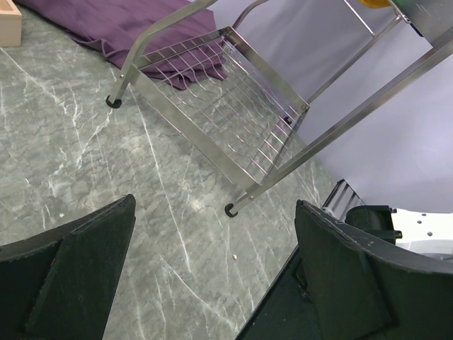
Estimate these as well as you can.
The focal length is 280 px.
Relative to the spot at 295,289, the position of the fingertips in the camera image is higher.
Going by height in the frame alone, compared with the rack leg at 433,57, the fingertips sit lower.
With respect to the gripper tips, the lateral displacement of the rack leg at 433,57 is 187 mm to the right.
